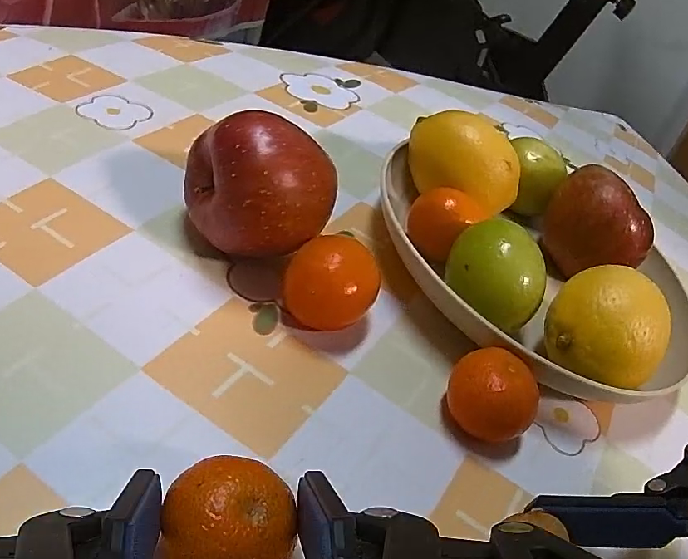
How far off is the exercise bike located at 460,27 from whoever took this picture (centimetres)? Close to 117.3 cm.
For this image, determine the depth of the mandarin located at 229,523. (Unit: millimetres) Around 133 mm.
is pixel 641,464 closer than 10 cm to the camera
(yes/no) no
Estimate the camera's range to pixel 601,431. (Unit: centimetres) It's about 26.2 cm away.
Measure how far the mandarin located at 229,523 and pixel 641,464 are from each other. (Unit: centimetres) Just about 20.8 cm.
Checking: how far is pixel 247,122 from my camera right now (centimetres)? Around 23.4 cm.
